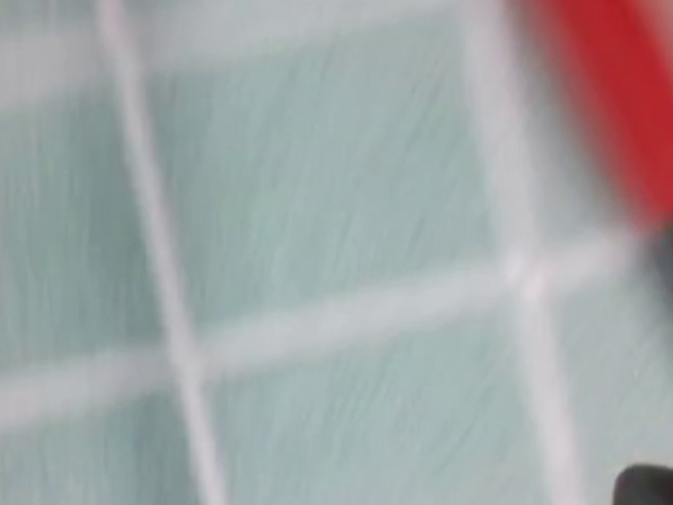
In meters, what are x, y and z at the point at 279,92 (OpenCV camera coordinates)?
(-0.008, -0.022, 0.182)

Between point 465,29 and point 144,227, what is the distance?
2.06 inches

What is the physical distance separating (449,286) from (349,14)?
1.59 inches

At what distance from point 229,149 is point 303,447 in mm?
43

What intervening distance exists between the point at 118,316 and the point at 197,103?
1.23 inches

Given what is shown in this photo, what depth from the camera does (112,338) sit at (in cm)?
17.9

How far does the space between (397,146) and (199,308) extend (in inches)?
1.40

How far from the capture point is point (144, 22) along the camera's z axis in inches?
7.01

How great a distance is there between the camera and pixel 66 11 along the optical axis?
0.176 meters

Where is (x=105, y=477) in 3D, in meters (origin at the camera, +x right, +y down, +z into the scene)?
(-0.032, 0.031, 0.179)

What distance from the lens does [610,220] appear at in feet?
0.626

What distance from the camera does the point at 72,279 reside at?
17.8cm

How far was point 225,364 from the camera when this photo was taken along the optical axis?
0.182 m

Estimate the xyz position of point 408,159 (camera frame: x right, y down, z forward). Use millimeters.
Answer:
(10, -13, 186)

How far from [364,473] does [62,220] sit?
55 millimetres

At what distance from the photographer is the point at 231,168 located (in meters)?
0.181

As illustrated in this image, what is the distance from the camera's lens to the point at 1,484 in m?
0.177

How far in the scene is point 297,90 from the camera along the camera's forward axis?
7.18 inches
